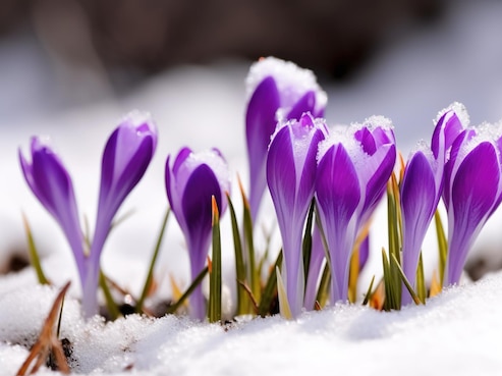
Operator: the point at 406,291 further than 0.98 metres from cam
Robot: no
Operator: Compute the depth of the clump of snow on petal at pixel 285,78 in camera coordinates. I need it in m.
Robot: 0.448 metres
Operator: Compute the norm of the vector from the blade of grass at pixel 215,269 to the purple crocus flower at pixel 293,193. I need it in m.
Robot: 0.041 metres
Operator: i need the depth for the blade of grass at pixel 215,269
I need it in m.
Robot: 0.405 metres
Operator: How far from the camera would you say the point at 288,239 is (m)?
Robot: 0.401 metres
